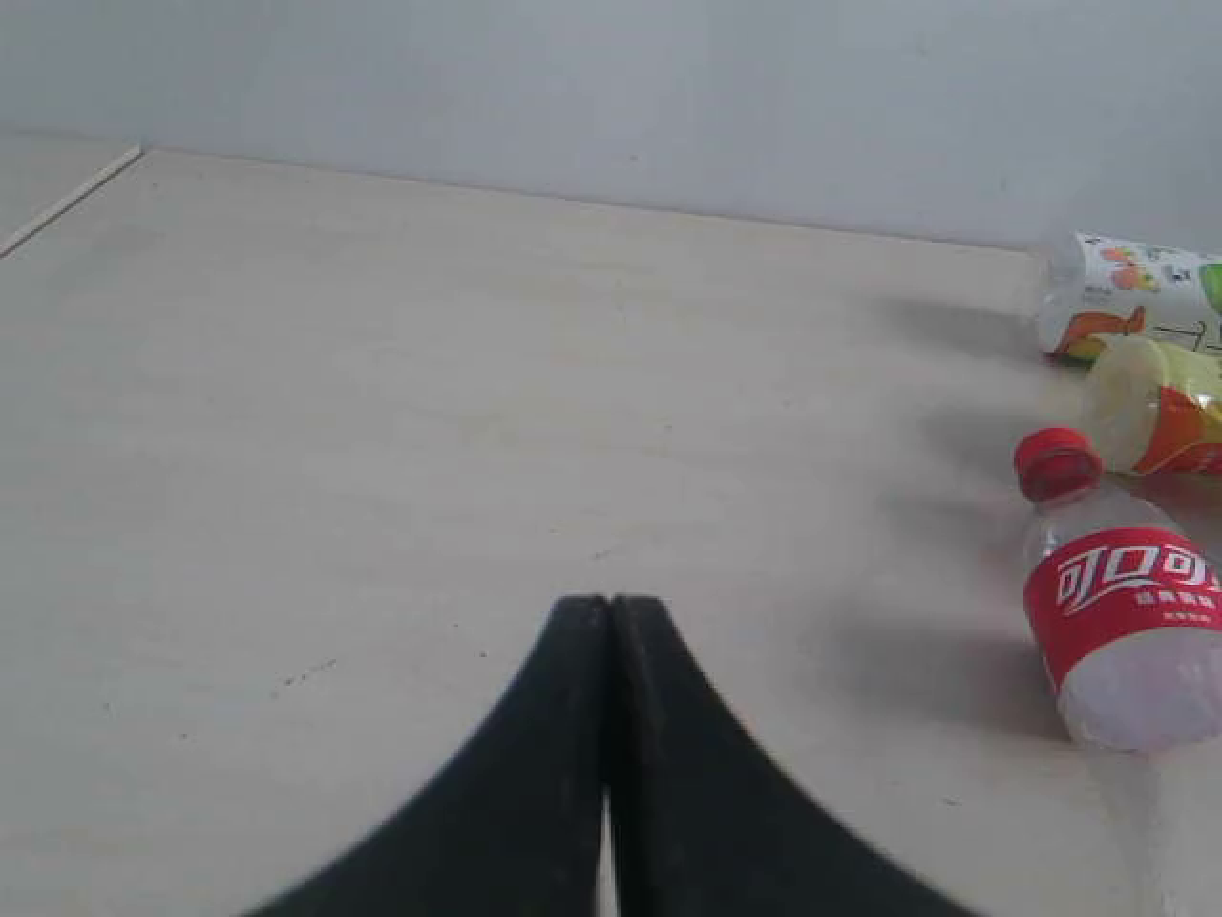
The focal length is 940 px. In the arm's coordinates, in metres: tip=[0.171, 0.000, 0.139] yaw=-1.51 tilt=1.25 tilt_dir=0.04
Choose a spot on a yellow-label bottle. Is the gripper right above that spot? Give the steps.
Yellow-label bottle: pixel (1158, 405)
Going straight down, the gripper lands: below the image
Offset right in the image ≈ 0.251 m
Offset up in the image ≈ 0.254 m
Image right, in the arm's axes = (cos(yaw), sin(yaw)) = (cos(-1.51), sin(-1.51)) = (0.061, -0.998)
Image up, in the arm's axes = (-sin(yaw), cos(yaw)) = (0.998, 0.061)
Move = offset right · image right + offset up · image up = 0.251 · (0.061, -0.998) + 0.254 · (0.998, 0.061) = (0.269, -0.235) m
Target = tip + move = (0.171, 0.000) + (0.269, -0.235) = (0.440, -0.235) m
Length of the move = √(0.269² + (-0.235)²) = 0.357 m
Lined up (within 0.02 m)? 0.357 ≥ 0.02, so no
